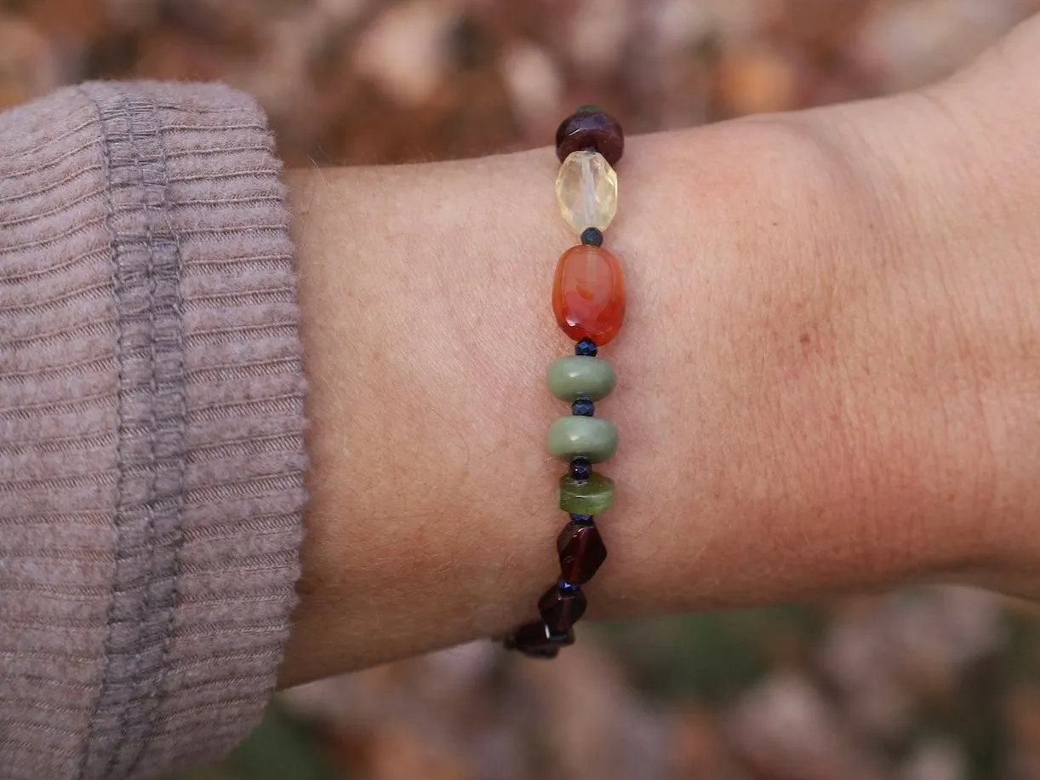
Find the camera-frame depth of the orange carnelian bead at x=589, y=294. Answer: 0.202 metres
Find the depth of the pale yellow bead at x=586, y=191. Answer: 0.209 metres
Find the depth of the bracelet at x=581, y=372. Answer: 0.200 metres
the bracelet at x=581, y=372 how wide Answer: 0.007 metres
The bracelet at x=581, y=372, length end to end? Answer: 0.060 metres
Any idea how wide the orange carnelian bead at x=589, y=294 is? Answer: 0.008 metres
